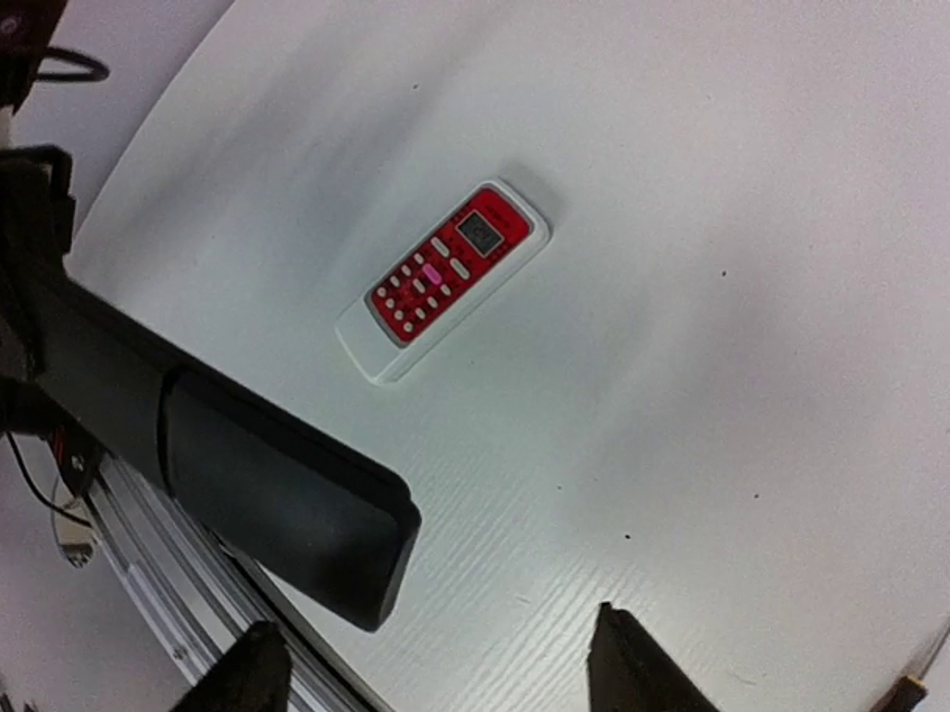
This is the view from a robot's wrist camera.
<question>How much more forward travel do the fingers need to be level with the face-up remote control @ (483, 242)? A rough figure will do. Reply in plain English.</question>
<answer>The face-up remote control @ (483, 242) lies ahead of the gripper tips, along the gripper axis, by 23 cm.</answer>
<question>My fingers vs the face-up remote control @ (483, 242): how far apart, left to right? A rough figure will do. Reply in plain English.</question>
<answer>The side offset from the fingertips to the face-up remote control @ (483, 242) works out to 3 cm to the right.</answer>
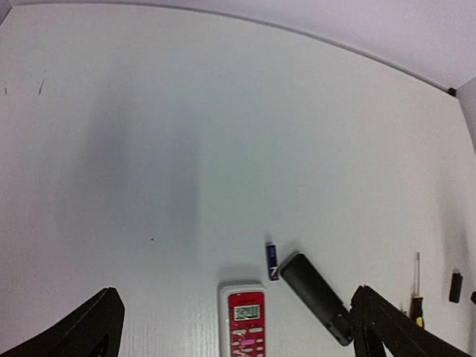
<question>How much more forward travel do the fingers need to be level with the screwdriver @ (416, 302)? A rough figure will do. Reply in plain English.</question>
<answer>The screwdriver @ (416, 302) lies ahead of the gripper tips, along the gripper axis, by 15 cm.</answer>
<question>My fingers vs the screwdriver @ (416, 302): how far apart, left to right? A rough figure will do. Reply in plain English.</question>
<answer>The side offset from the fingertips to the screwdriver @ (416, 302) works out to 29 cm to the right.</answer>
